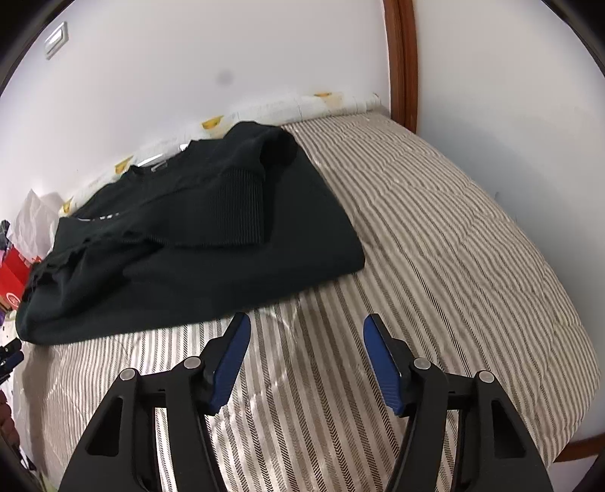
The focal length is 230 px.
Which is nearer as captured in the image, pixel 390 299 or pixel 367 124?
pixel 390 299

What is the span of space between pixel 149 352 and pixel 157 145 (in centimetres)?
46.3

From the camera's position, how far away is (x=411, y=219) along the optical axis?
0.217 meters

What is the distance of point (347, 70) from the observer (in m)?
0.404

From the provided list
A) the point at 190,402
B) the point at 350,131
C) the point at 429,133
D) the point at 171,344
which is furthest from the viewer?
the point at 429,133

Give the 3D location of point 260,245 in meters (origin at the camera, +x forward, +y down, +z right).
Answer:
(0.180, -0.010, -0.037)

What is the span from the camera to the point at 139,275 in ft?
0.569

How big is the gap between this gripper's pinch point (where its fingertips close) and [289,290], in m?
0.045

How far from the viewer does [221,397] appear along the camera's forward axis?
0.223 feet

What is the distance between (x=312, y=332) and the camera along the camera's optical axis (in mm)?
158

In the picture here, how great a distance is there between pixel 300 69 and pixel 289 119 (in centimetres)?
13.3

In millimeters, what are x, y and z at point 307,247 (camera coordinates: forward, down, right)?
(176, -8, 0)

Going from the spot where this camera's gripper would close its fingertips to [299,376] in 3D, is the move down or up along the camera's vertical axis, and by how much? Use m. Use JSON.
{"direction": "down", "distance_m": 0.041}

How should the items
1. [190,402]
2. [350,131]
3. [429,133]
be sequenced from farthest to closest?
[429,133] → [350,131] → [190,402]

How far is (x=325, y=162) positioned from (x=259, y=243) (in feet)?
0.604

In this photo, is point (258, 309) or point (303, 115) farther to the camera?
point (303, 115)

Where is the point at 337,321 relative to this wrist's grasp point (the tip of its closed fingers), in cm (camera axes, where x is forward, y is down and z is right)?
(3.2, 0.9, 2.0)

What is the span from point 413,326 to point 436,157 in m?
0.279

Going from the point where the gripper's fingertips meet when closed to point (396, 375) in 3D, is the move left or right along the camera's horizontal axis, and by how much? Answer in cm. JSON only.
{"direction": "right", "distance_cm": 3.1}

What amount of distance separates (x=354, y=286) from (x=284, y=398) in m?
0.098

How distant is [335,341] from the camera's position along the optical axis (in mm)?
152

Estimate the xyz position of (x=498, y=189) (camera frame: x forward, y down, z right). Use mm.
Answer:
(308, -126, 350)

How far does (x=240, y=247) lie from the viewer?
0.180 meters

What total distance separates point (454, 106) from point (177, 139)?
58.5 centimetres

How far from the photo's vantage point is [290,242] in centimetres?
18.0

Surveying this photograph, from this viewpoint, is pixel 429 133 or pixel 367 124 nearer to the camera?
pixel 367 124

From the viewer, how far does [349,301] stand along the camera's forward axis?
170mm
